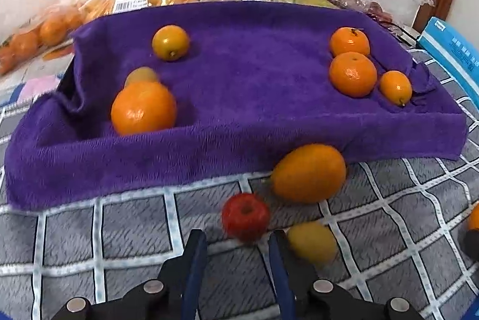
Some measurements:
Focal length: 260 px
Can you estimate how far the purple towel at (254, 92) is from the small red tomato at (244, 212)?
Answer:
0.109 m
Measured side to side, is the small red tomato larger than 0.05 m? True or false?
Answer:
false
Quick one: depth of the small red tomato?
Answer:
0.118 m
